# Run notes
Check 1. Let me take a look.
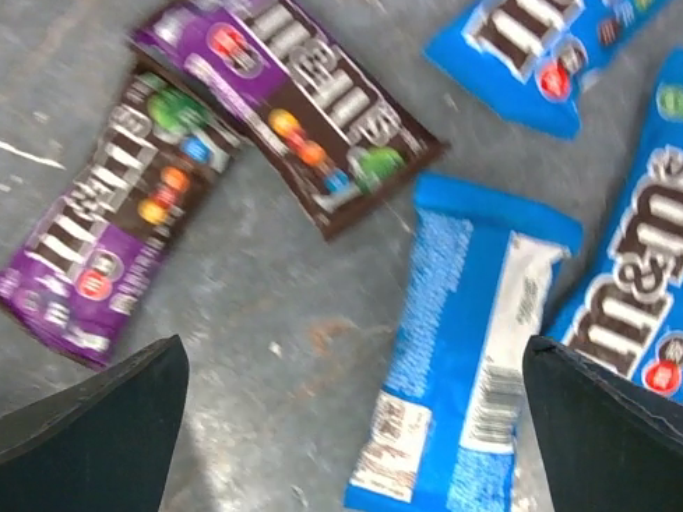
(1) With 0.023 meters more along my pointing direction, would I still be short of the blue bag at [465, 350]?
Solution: Yes
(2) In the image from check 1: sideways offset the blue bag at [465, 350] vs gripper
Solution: Something like 0.040 meters to the right.
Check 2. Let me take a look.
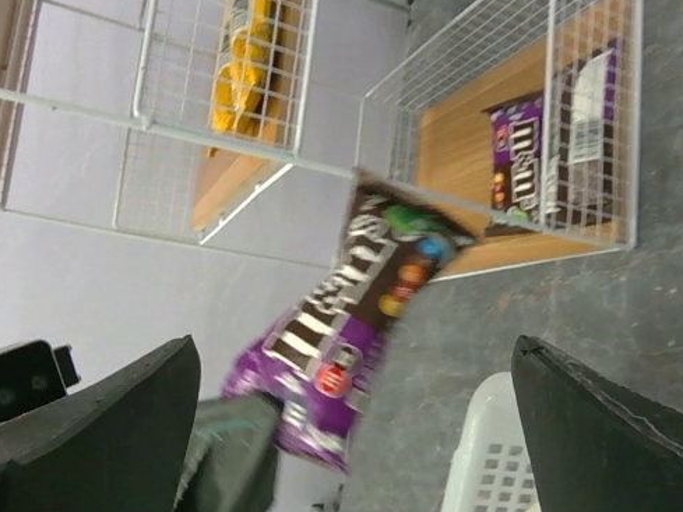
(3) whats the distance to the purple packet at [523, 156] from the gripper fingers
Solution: 0.369 meters, roughly.
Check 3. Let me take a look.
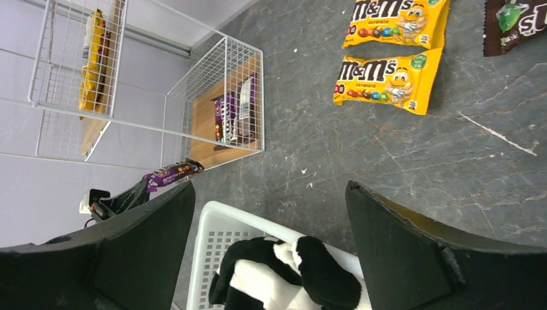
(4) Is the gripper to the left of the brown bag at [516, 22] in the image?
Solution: Yes
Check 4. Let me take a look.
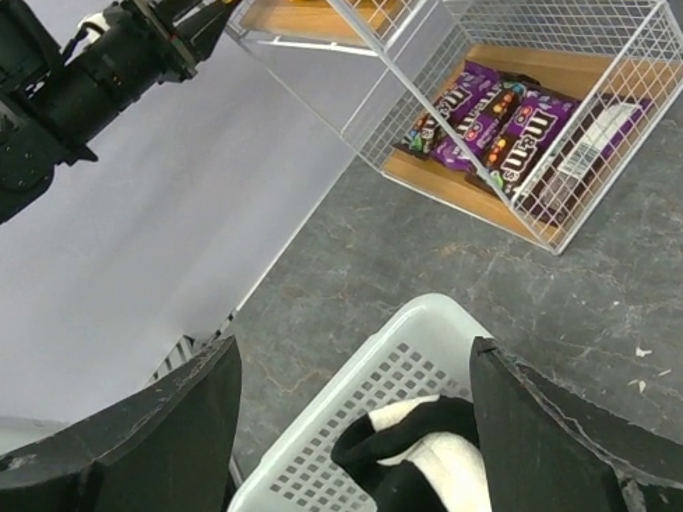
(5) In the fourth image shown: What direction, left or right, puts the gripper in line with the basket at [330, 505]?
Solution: I'd say left.
